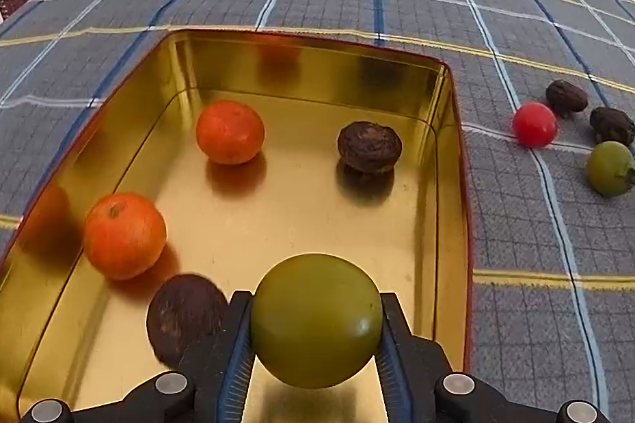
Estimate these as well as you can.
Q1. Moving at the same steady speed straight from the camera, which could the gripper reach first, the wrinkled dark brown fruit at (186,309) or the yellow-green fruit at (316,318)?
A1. the yellow-green fruit

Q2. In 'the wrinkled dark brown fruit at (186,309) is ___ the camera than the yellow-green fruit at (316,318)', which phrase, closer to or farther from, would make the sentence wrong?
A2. closer to

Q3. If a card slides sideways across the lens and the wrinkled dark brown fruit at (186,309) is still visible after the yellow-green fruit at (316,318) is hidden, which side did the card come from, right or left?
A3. right

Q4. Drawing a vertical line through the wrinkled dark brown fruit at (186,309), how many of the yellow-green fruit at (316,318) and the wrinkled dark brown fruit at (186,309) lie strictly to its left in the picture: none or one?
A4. none

